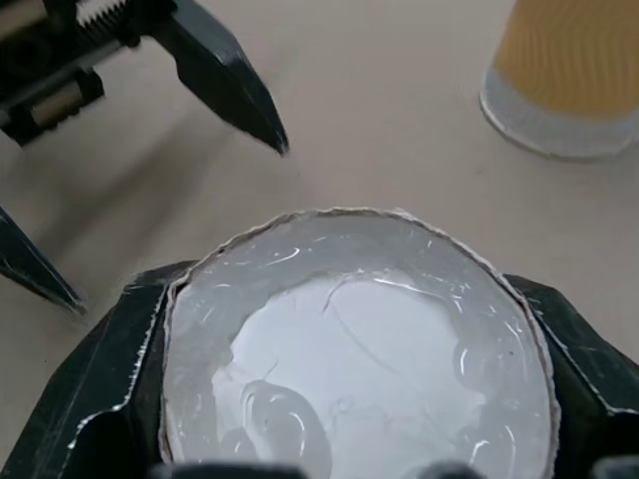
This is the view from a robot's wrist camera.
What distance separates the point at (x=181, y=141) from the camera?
Approx. 23.0 cm.
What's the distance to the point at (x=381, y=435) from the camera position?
Approx. 7.0 cm.
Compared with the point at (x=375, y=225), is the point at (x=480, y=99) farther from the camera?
Yes.
